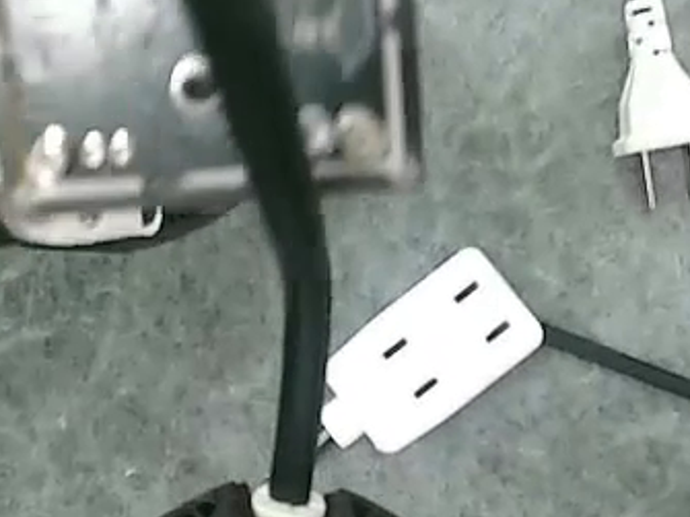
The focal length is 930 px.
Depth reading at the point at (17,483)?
Around 23.7 centimeters

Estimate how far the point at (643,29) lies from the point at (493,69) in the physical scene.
Around 3.9 centimeters

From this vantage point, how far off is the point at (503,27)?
Around 24.3 centimeters

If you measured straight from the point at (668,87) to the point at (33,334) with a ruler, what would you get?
Around 17.2 centimeters

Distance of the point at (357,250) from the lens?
Around 24.2 centimeters

